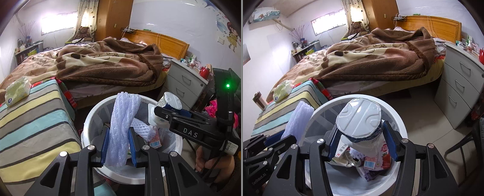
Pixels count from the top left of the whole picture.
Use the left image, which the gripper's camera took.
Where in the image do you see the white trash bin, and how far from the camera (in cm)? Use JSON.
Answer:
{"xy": [86, 132], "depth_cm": 17.4}

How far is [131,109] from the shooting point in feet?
0.43

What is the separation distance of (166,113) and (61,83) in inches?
16.91

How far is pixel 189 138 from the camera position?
0.278 ft

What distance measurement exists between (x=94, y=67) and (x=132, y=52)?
51.5 centimetres

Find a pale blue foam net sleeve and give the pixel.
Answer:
(123,119)

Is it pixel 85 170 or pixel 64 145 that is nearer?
pixel 85 170

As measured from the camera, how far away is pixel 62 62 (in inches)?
19.19

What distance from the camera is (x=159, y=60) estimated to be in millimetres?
662

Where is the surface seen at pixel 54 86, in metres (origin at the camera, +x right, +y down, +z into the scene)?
(-0.244, -0.074, 0.280)

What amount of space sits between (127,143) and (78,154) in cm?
6.2

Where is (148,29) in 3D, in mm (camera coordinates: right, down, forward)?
(493, -1312, 1133)

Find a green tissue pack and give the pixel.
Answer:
(17, 90)

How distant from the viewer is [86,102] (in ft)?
1.66

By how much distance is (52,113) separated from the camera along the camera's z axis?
0.20m

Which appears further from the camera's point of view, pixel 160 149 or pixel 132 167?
pixel 160 149

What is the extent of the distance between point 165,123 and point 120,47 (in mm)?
943

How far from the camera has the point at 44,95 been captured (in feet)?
0.78

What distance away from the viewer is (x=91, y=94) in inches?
19.14

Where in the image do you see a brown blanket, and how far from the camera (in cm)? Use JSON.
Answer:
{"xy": [105, 64], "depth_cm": 59.5}

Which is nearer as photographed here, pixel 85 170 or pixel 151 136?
pixel 85 170

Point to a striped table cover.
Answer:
(33, 120)
